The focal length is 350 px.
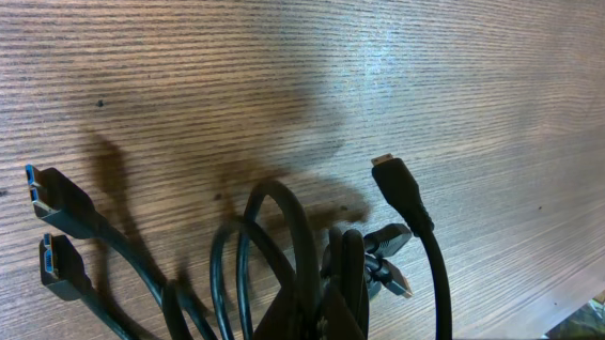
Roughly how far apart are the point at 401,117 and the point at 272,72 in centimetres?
8.2

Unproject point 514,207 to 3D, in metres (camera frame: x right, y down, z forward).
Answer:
(0.193, 0.034, 0.307)

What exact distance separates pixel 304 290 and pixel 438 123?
0.526 feet

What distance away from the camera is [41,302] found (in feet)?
0.45

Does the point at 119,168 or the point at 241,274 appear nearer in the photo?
the point at 119,168

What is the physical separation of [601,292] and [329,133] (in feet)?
2.66

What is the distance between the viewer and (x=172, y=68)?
0.408 ft

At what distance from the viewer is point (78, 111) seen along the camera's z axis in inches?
4.57

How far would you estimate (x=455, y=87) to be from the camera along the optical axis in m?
0.20

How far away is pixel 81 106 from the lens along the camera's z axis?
0.12m

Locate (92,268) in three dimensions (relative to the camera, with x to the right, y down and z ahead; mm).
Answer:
(-84, 40, 140)

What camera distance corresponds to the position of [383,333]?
11.15 inches

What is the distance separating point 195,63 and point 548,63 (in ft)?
0.79

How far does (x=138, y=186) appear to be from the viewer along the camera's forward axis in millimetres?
136

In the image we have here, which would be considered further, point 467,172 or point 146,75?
point 467,172

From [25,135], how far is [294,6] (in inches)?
4.05

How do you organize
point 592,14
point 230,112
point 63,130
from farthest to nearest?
point 592,14 → point 230,112 → point 63,130

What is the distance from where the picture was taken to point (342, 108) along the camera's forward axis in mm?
168

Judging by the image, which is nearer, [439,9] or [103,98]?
[103,98]

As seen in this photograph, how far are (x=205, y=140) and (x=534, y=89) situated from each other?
0.23 m

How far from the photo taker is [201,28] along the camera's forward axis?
0.405 feet

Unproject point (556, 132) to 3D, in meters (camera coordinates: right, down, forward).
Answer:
(0.215, -0.032, 0.286)

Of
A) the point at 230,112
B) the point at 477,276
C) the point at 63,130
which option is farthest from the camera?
the point at 477,276
